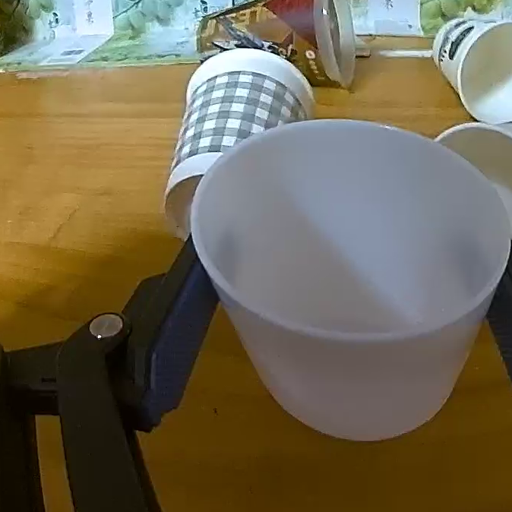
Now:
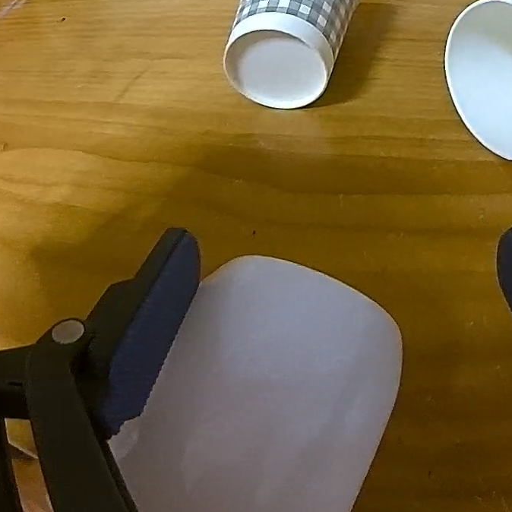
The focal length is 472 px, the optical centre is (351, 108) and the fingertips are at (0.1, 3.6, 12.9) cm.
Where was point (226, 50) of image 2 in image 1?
[167, 194]
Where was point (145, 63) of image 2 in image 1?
[81, 198]
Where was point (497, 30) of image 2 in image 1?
[476, 158]
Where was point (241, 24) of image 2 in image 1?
[183, 165]
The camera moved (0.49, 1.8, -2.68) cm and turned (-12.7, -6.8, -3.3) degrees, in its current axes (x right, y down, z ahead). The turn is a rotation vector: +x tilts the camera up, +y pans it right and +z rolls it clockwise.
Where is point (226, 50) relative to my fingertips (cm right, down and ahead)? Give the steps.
In image 1: (167, 194)
Lens distortion: too large to triangulate
Depth ≈ 21.6 cm
Right of the camera ≈ -5.9 cm
Down from the camera ≈ -2.7 cm
From the fingertips = (right, down, depth) - fingertips = (-5.9, -2.7, 21.6) - (0.1, 3.6, 12.9) = (-6.0, -6.3, 8.7) cm
Would the fingertips close on that exact spot? no
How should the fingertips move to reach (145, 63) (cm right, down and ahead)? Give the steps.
In image 1: (81, 198)
Lens distortion: too large to triangulate
Depth ≈ 28.1 cm
Right of the camera ≈ -13.2 cm
Down from the camera ≈ -2.9 cm
From the fingertips = (right, down, depth) - fingertips = (-13.2, -2.9, 28.1) - (0.1, 3.6, 12.9) = (-13.3, -6.5, 15.2) cm
Would the fingertips close on that exact spot? no
